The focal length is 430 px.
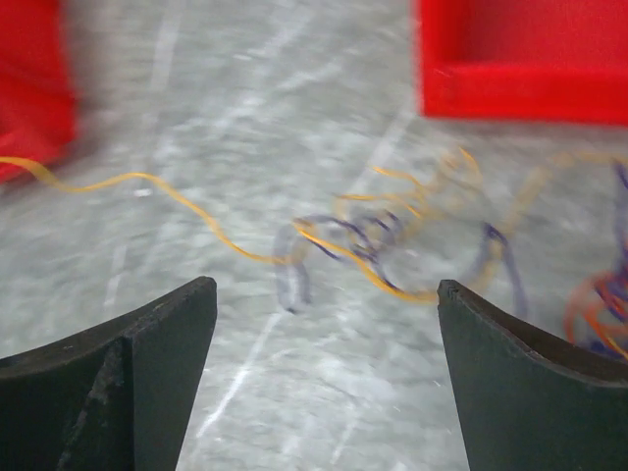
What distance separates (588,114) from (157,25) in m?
0.302

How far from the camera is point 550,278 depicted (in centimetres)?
21.4

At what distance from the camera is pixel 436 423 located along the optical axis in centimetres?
22.9

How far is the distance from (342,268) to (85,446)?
0.622 feet

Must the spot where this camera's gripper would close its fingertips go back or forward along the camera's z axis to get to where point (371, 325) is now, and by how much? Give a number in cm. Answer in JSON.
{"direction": "forward", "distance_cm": 9.8}

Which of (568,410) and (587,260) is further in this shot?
(587,260)

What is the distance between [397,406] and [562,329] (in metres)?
0.098

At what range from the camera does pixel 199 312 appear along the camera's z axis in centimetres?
13.5

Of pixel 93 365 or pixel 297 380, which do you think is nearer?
pixel 93 365

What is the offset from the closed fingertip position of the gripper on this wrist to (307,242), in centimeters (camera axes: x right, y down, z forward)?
(-0.8, -1.3, 11.8)

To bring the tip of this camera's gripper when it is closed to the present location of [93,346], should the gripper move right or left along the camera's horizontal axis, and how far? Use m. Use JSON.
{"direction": "left", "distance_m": 0.048}

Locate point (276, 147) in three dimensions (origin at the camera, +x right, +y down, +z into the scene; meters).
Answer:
(-0.024, -0.058, 0.281)

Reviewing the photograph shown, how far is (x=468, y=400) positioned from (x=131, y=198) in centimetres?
28.5

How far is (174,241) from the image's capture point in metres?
0.306

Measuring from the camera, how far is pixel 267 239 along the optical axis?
278mm

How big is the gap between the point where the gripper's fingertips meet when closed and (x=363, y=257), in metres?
0.107

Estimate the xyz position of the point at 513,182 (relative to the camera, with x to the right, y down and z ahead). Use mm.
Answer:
(109, -29, 224)

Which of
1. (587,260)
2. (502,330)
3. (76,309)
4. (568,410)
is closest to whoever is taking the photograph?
(568,410)

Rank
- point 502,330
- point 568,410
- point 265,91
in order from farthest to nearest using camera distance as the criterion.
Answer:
point 265,91 → point 502,330 → point 568,410

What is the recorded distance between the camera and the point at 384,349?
243 millimetres

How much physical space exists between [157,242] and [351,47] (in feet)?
0.619

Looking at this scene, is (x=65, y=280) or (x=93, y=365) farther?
(x=65, y=280)

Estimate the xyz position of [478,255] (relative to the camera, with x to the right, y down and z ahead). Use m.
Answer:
(0.090, 0.011, 0.228)

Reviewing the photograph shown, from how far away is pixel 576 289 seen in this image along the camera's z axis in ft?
0.685

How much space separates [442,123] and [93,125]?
0.269 m

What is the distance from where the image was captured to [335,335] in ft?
0.838

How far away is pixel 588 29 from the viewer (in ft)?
0.706
